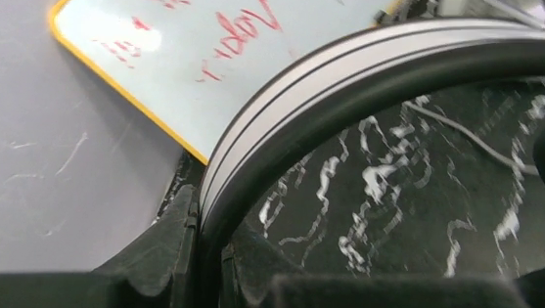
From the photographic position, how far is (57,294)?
0.031m

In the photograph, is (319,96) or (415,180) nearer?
(319,96)

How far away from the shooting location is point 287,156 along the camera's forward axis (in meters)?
0.090

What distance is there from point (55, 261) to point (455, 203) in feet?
1.443

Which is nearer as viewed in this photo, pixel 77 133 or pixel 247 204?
pixel 247 204

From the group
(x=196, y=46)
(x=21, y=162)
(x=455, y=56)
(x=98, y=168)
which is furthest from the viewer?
(x=98, y=168)

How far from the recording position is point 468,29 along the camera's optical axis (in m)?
0.094

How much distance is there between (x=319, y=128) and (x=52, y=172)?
0.429 metres

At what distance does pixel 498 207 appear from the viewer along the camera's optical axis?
43.1cm

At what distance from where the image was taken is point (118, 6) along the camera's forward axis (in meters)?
0.415

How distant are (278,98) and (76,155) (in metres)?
0.424

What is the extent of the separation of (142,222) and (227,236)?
0.520 meters

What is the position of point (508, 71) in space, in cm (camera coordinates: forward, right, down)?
(9.3, 4.8, -1.7)

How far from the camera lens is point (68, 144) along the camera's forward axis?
1.467 ft

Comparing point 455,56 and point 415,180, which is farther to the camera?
point 415,180

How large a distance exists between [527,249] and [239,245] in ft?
1.309

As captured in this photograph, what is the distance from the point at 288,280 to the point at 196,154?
0.455m

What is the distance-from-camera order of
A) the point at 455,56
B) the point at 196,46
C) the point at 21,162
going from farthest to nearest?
1. the point at 196,46
2. the point at 21,162
3. the point at 455,56

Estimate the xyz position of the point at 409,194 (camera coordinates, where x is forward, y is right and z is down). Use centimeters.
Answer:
(46.2, 14.0, 4.2)

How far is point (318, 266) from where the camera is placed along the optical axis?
0.465 m

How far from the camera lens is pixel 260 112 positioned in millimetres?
102

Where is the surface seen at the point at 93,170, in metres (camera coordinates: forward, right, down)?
(0.486, -0.215, 0.020)

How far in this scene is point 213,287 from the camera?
0.308 feet
